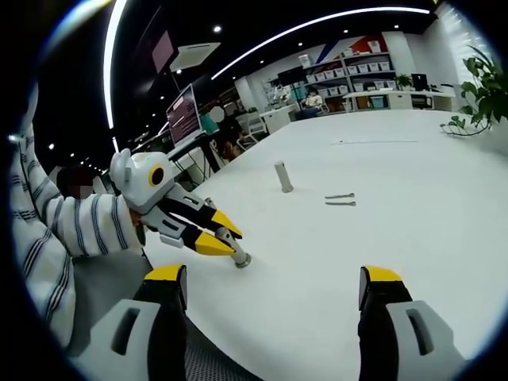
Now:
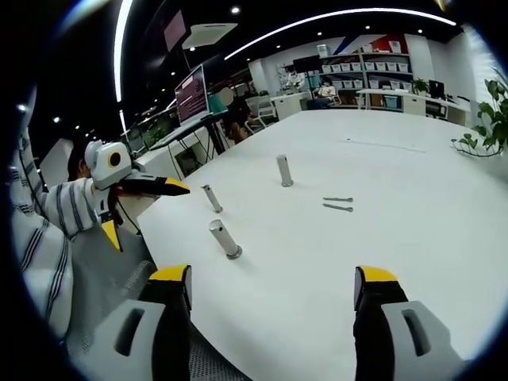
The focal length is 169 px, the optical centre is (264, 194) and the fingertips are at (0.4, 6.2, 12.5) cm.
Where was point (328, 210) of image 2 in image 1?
[330, 208]
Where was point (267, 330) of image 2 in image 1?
[272, 335]
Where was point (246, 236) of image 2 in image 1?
[253, 243]
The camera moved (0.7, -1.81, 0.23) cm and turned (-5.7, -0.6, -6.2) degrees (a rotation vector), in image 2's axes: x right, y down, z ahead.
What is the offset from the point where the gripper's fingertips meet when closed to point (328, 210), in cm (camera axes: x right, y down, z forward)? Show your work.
In image 1: (330, 208)
Lens distortion: small
Corrected for the turn = (330, 208) rotated by (5.7, 0.6, 6.2) degrees = (331, 198)
Disparity in y = 198 - 210 = -12 px
Pixels from centre = 198 - 194 = 4 px
Depth = (focal length · move down - pixels from centre · move ahead) / disparity = (169 · (-1.81) - 4 · 0.23) / (-12) = (-305.89 - 0.92) / (-12) = -306.81 / (-12) = 25.6 cm
Right of the camera ≈ 10.1 cm
Down from the camera ≈ 2.6 cm
From the fingertips = (right, down, depth) - fingertips = (10.1, 2.6, 25.6) - (0.4, 6.2, 12.5) = (9.7, -3.6, 13.1) cm
Between the fingers? no
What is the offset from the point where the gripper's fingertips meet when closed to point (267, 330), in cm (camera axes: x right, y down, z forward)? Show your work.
In image 1: (272, 335)
Lens distortion: too large to triangulate
Estimated depth ≈ 13.6 cm
Right of the camera ≈ 0.2 cm
Down from the camera ≈ 14.5 cm
From the fingertips = (right, down, depth) - fingertips = (0.2, 14.5, 13.6) - (0.4, 6.2, 12.5) = (-0.2, 8.3, 1.1) cm
Between the fingers? no
